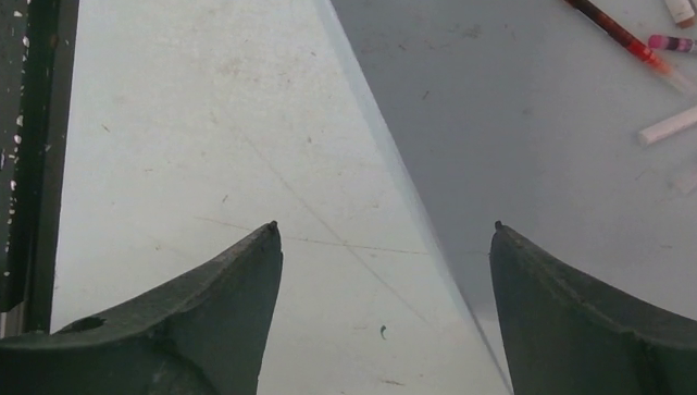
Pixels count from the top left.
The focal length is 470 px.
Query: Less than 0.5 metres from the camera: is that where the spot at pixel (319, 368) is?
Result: Yep
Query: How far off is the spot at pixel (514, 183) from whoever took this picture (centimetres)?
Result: Somewhere near 34.9 centimetres.
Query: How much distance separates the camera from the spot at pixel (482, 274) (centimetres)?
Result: It's roughly 36.5 centimetres from the lens.
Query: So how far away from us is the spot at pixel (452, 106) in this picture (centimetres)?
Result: The camera is 33.6 centimetres from the spot at pixel (452, 106).
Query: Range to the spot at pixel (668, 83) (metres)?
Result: About 0.330 metres.
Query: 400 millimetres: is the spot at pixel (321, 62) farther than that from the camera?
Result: Nope
